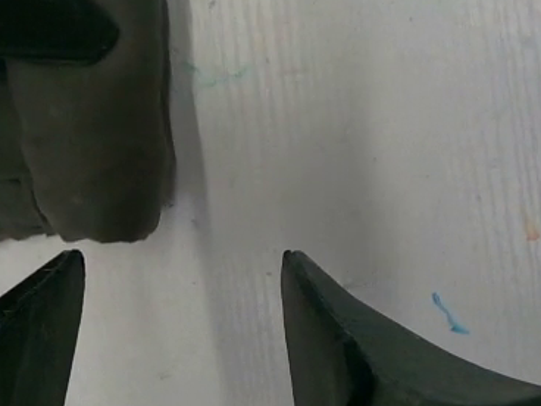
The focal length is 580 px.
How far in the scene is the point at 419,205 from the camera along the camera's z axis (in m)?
0.188

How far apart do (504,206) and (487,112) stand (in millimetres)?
29

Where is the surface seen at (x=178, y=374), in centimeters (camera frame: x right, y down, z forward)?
(-3.5, 6.5, 21.9)

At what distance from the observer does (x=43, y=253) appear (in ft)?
0.725

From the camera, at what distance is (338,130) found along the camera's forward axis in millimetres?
188

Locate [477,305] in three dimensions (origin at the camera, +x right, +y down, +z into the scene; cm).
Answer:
(6.5, 3.2, 19.1)

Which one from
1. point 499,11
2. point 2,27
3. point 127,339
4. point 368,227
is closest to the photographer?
point 2,27

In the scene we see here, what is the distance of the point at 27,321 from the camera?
9.7cm

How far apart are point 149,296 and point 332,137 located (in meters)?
0.091

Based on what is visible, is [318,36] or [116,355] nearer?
[318,36]

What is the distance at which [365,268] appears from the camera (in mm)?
196

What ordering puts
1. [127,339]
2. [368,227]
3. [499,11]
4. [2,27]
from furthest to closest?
[127,339], [368,227], [499,11], [2,27]

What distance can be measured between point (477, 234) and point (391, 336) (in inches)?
4.06

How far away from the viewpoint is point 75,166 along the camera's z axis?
165 mm

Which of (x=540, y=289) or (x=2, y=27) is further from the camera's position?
(x=540, y=289)

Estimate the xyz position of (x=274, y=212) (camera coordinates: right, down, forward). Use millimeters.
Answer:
(1, 3, 198)

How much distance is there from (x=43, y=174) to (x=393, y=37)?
0.379 feet

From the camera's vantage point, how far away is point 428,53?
178 mm

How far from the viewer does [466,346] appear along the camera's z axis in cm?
19.4

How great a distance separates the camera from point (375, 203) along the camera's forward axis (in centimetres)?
19.0

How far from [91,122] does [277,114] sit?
0.061 metres

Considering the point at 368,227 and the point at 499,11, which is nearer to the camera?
the point at 499,11
